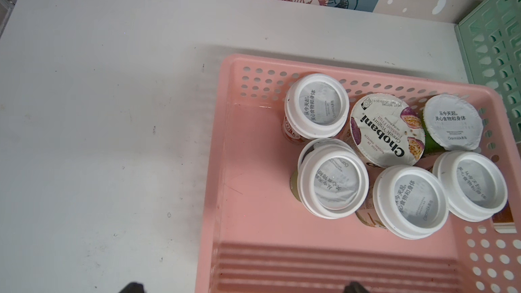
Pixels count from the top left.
How far should you strafe to line up with the pink basket at column 260, row 231?
0.8 inches to the right.
How much farther forward along the tool axis is the pink basket at column 260, row 231 than the fingertips?
Around 6.0 inches.
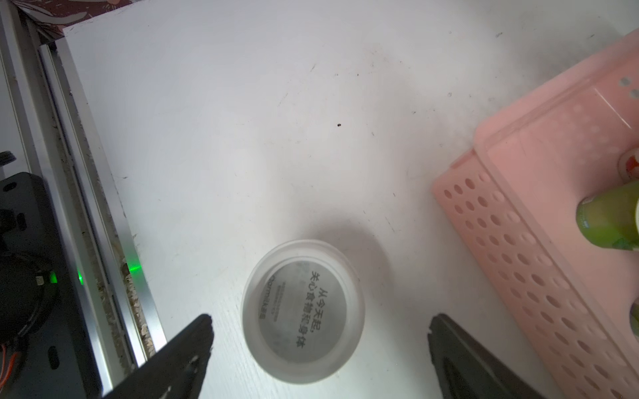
How far should you strafe to line up with the eighth cup at column 303, row 311?
0.4 inches to the left.
How much farther forward along the tool axis is the eighth cup at column 303, row 311 than the fingertips?
Around 0.8 inches.
